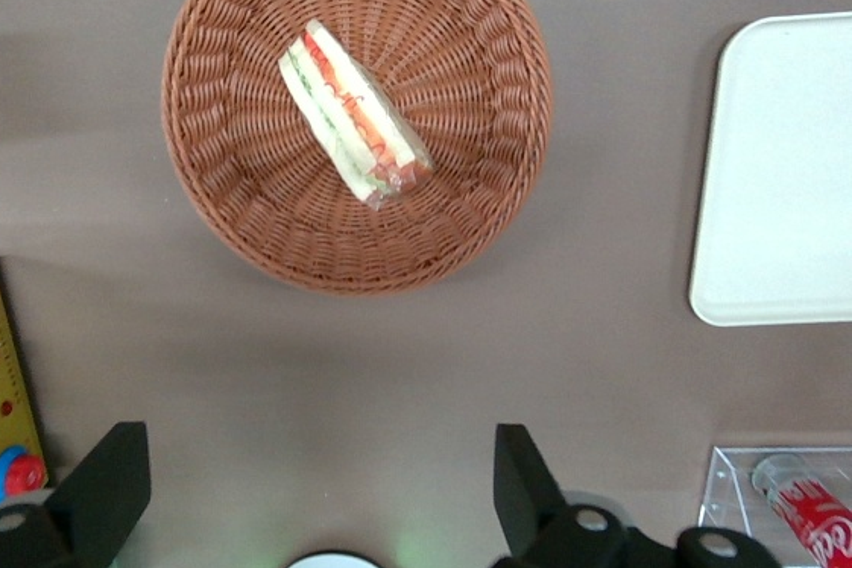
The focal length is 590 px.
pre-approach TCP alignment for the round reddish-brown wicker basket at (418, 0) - right by 0.051 m / up by 0.187 m
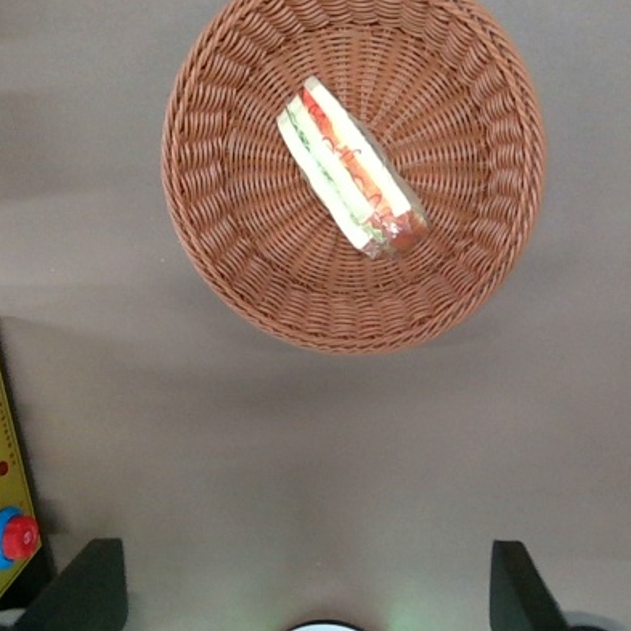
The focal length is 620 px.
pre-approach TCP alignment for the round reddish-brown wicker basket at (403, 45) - right by 0.049 m / up by 0.232 m
